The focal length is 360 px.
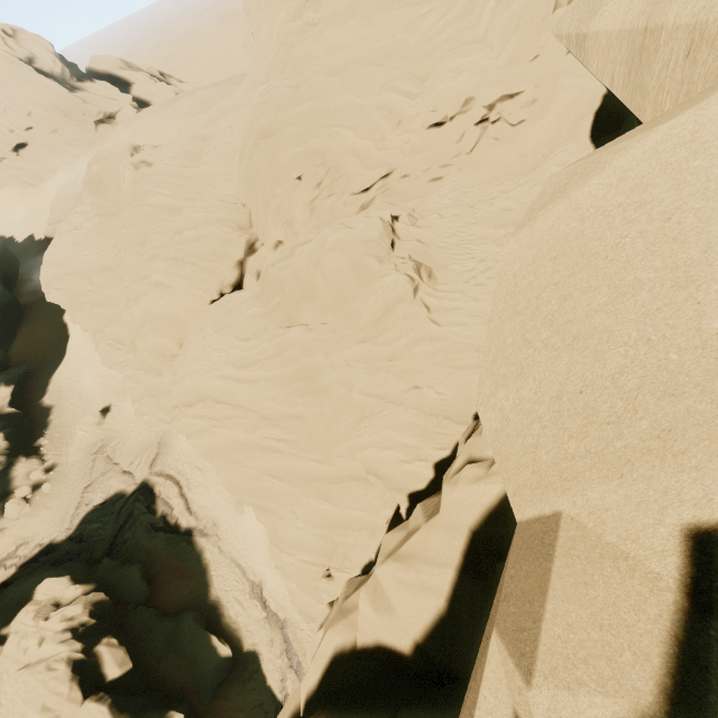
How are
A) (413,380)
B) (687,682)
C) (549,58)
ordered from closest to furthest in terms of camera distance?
(687,682), (413,380), (549,58)

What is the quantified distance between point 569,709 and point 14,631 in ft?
98.4

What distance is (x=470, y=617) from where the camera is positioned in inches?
211

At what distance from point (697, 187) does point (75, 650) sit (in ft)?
91.2

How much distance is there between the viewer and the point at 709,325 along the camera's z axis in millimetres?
911

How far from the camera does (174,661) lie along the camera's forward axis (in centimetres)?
2050

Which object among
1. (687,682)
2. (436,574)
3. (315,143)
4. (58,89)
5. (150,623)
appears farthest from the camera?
(58,89)

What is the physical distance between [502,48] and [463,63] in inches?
63.6

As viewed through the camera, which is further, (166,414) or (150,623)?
(166,414)

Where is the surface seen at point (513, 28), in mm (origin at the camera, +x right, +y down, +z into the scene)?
(6314, -13524, 14695)

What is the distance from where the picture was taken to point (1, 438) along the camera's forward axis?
113ft

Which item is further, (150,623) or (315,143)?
(150,623)

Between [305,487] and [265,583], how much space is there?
28.1ft

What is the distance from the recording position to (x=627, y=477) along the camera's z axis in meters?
1.08

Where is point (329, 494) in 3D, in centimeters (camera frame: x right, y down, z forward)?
(-149, 678, 1800)

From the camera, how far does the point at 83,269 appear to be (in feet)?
109

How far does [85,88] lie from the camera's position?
71312 millimetres

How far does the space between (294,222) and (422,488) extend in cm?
1723

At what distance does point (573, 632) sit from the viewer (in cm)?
112

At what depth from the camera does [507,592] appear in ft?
5.15

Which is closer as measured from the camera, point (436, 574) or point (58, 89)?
point (436, 574)

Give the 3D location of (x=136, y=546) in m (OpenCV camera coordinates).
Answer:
(-16.59, 14.00, 26.75)

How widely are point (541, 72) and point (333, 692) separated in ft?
70.2
